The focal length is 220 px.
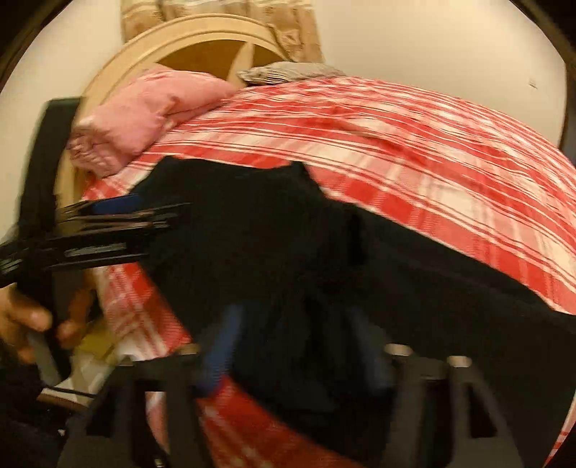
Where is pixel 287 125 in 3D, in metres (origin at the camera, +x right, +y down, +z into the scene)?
(-0.005, -0.235, 0.380)

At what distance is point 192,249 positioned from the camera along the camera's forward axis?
185mm

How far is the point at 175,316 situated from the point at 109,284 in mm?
130

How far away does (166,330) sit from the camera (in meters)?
0.15

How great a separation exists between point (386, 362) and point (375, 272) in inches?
3.17

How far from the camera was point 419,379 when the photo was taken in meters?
0.05

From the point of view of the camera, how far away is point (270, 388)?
106mm

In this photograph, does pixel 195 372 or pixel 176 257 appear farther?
pixel 176 257

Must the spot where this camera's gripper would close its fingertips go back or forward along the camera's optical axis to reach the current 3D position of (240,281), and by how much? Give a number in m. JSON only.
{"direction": "forward", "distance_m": 0.026}

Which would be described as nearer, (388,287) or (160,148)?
(388,287)

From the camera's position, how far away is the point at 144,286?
7.39 inches

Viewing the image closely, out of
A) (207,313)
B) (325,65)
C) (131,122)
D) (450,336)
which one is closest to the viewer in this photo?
(450,336)

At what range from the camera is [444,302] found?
0.12m

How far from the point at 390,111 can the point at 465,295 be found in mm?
477

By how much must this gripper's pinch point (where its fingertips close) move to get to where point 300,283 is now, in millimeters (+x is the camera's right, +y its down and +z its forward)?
(6, -13, 14)

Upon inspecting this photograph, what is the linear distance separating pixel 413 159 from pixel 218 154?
299 millimetres

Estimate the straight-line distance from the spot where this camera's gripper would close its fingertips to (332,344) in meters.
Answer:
0.03

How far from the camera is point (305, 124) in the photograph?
37.1cm

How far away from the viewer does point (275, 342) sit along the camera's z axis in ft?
0.40

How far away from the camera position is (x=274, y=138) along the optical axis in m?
0.34

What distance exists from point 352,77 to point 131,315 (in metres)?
1.50

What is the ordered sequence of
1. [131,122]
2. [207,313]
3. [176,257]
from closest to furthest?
1. [207,313]
2. [176,257]
3. [131,122]

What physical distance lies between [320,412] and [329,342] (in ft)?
0.14

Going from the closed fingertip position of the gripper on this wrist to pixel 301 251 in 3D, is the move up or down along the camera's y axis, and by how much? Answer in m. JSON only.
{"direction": "up", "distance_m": 0.034}

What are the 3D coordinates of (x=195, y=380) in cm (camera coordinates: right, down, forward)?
(-3.2, 4.4, 6.0)

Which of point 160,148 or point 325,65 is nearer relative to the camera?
point 160,148

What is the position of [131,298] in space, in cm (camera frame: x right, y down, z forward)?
(-16.3, 5.2, 18.1)
